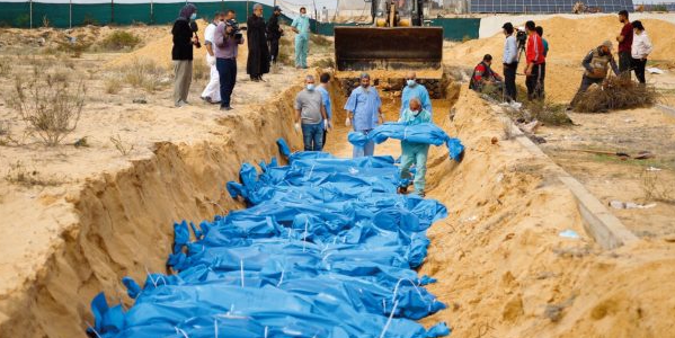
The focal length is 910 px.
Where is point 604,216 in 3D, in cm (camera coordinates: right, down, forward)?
(220, 39, 748)

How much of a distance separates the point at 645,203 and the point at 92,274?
492cm

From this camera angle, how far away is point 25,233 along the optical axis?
699 cm

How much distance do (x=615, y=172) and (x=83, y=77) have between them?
48.9 feet

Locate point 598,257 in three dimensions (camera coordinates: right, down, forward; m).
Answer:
(1.87, 0.63, 6.52)

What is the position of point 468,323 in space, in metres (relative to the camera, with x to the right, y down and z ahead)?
(1.06, 1.26, 7.39)

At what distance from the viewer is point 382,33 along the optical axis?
23260mm

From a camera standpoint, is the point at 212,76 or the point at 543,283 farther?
the point at 212,76

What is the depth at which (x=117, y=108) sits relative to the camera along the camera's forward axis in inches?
573

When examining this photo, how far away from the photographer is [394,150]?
59.5ft

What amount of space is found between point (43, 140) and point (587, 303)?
284 inches

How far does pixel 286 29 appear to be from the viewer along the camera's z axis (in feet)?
153

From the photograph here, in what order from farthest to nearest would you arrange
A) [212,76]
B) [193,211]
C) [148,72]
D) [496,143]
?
[148,72] → [212,76] → [496,143] → [193,211]

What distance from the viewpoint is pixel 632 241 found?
663 centimetres

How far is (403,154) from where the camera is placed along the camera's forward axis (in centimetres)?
1312

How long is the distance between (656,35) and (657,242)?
3489 centimetres

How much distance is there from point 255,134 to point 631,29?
8815 millimetres

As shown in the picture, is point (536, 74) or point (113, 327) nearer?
point (113, 327)

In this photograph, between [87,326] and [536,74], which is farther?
[536,74]

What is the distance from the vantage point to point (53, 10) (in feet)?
160

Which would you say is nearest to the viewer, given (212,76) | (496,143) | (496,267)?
(496,267)

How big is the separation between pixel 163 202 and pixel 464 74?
674 inches

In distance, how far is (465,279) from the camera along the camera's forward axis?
27.5ft
